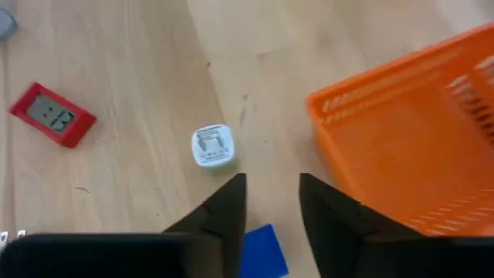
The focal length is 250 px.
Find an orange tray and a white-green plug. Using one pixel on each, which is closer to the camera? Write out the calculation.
Orange tray: at (401, 147), depth ≈ 20.2 cm
White-green plug: at (212, 145), depth ≈ 17.8 cm
Depths: 17.8 < 20.2
Closer: white-green plug
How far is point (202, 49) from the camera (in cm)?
24.4
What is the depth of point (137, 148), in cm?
21.5
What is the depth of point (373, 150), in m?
0.203
